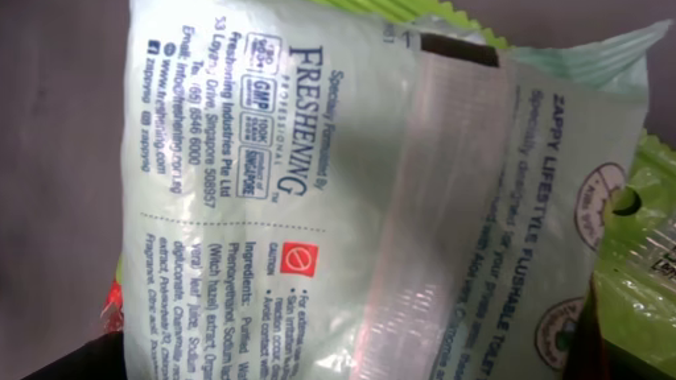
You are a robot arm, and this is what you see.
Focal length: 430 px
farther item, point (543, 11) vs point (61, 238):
point (61, 238)
